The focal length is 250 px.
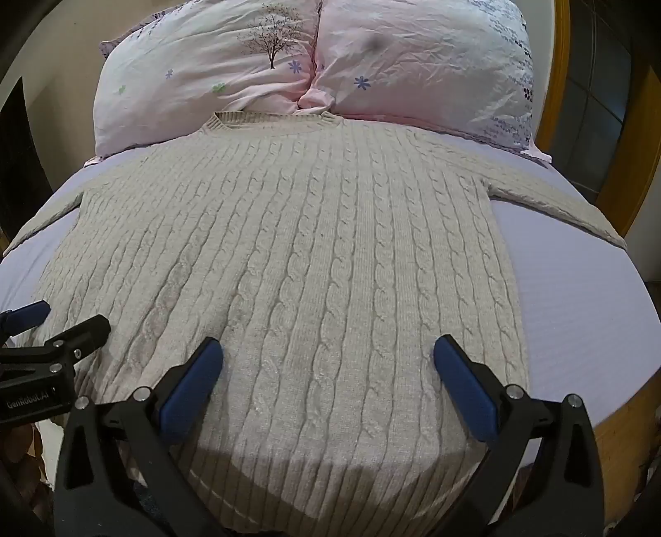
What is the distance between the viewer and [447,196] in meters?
0.18

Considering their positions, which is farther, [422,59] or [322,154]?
[422,59]

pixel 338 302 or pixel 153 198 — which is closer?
pixel 338 302

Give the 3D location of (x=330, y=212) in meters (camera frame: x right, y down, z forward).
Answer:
(-0.001, -0.038, 0.167)

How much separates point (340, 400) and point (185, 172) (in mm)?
242

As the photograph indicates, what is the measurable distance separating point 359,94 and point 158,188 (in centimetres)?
31.5

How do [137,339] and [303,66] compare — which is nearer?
[137,339]

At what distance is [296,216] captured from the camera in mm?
164

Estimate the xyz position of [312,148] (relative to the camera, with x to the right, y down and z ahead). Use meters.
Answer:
(-0.019, -0.122, 0.235)

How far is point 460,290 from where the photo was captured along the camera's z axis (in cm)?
12.8

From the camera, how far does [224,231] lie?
154 millimetres

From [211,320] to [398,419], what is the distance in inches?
3.72

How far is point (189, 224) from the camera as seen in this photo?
0.517ft

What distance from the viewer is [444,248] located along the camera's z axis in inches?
5.83

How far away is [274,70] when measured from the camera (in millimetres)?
309

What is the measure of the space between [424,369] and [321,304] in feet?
0.19

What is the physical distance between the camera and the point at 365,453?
0.253ft
